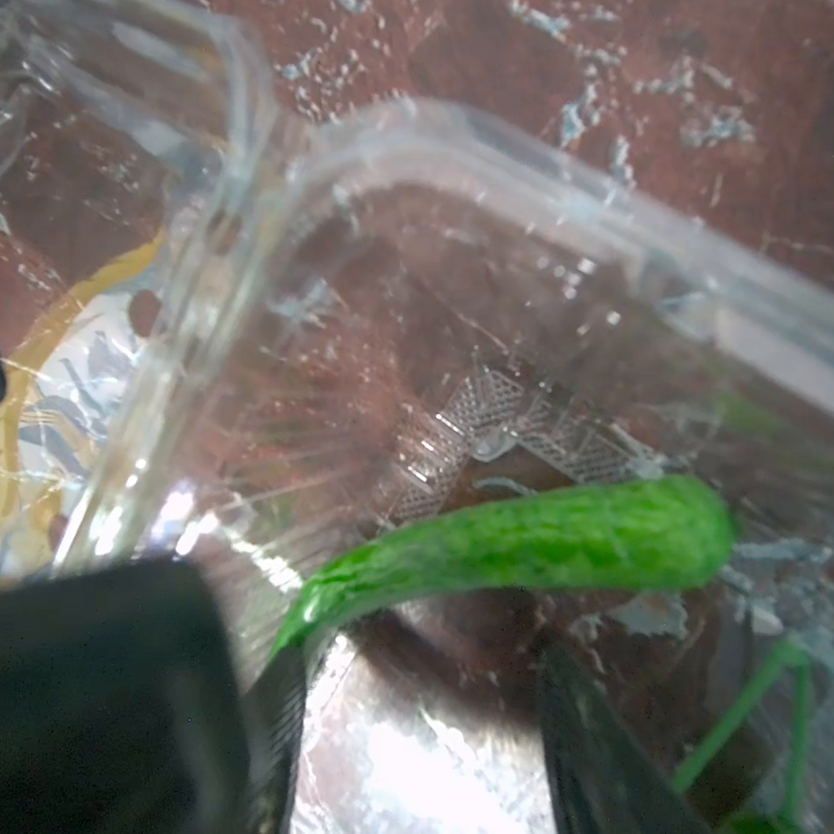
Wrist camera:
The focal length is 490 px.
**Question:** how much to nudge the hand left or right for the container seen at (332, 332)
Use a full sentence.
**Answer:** The left/right gap between the gripper fingers and the container seen at (332, 332) measures 2.0 cm to the left.

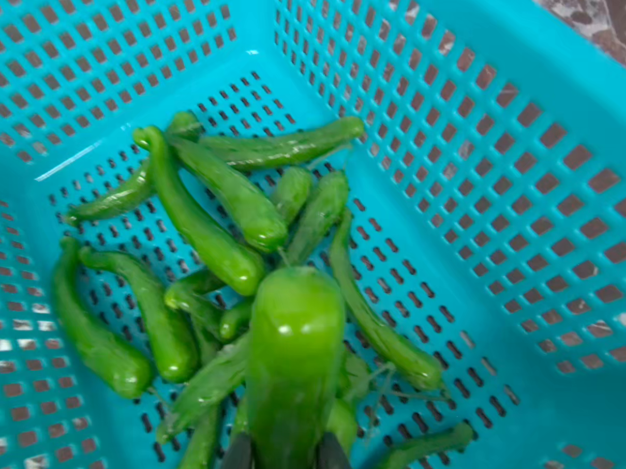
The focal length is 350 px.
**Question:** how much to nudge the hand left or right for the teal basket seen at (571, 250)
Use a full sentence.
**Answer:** The left/right gap between the gripper fingers and the teal basket seen at (571, 250) measures 11.4 cm to the right.

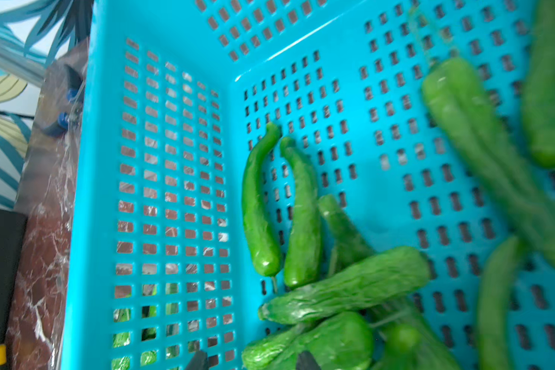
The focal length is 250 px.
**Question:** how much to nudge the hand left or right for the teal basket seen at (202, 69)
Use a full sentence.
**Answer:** The left/right gap between the gripper fingers and the teal basket seen at (202, 69) measures 4.3 cm to the left.

